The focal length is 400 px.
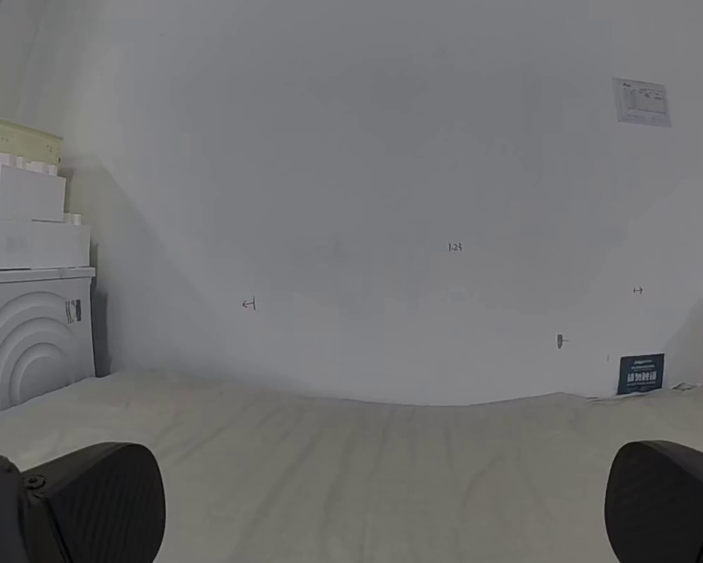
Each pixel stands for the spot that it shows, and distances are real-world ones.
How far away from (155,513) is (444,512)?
0.623 metres

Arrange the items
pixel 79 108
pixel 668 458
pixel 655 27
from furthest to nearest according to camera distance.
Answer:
pixel 79 108 → pixel 655 27 → pixel 668 458

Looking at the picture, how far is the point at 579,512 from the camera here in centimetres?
52.3

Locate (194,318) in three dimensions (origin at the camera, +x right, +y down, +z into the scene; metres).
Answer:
(-0.541, 0.132, 1.322)

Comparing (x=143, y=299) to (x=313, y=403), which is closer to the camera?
(x=313, y=403)

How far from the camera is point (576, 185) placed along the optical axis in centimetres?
108.8

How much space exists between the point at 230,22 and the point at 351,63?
1.725ft

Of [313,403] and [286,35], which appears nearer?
[313,403]

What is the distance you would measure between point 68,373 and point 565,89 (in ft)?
6.198

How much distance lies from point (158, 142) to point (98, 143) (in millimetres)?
329

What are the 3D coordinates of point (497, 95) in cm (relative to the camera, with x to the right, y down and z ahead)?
(45.4, -58.1, 111.3)

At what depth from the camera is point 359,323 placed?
122.2 cm

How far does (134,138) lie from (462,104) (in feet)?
3.939

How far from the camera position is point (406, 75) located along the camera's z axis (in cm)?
115.7

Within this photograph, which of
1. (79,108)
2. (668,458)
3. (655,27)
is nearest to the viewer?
(668,458)

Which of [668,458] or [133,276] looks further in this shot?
[133,276]

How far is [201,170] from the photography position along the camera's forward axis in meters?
1.293

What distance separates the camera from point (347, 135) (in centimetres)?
120.0

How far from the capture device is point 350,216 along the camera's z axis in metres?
1.212

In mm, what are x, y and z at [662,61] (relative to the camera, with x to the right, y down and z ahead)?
(1098, -769, 991)

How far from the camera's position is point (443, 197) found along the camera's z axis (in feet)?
3.812

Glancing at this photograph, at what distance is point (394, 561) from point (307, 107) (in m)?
1.223

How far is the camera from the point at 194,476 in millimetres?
661
